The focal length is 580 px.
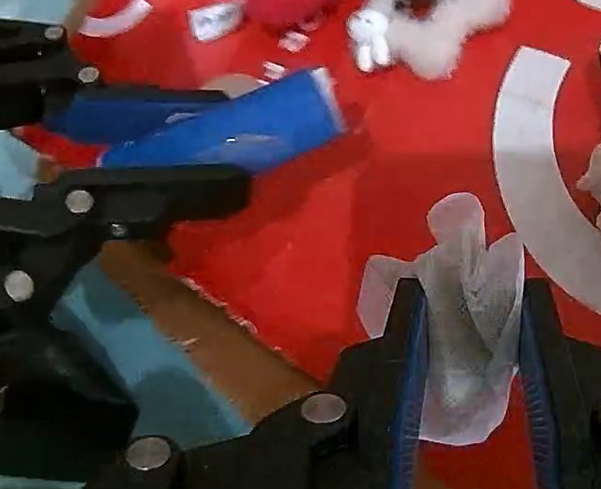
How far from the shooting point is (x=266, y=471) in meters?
0.073

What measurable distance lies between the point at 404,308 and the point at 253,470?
4.9cm

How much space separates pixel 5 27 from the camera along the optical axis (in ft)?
0.562

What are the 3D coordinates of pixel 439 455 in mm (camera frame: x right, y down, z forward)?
(35, 61, 152)

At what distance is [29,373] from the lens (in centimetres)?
19.6

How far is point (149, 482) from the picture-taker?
74 mm

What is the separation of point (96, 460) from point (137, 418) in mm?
27

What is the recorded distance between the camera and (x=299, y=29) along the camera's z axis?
24.9 cm

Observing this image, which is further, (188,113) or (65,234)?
(188,113)

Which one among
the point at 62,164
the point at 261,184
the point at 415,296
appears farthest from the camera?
the point at 62,164

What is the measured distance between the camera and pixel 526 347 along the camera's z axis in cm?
10.1

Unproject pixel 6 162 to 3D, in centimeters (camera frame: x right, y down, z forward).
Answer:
(-21.3, -4.7, 37.1)

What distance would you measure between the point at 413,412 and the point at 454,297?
36 millimetres

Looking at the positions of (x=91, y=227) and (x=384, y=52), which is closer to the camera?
(x=91, y=227)

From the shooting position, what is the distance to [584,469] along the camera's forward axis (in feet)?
0.223

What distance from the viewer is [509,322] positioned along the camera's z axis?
110mm

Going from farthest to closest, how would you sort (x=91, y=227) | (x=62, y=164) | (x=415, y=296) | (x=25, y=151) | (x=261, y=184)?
(x=25, y=151) → (x=62, y=164) → (x=261, y=184) → (x=91, y=227) → (x=415, y=296)

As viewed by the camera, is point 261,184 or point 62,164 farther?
point 62,164

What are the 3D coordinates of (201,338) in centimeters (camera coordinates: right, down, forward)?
(-3.2, 2.9, 17.8)

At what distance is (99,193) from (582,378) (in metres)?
0.118

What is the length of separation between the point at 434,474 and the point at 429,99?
0.127m

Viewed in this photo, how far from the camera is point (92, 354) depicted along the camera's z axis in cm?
25.7
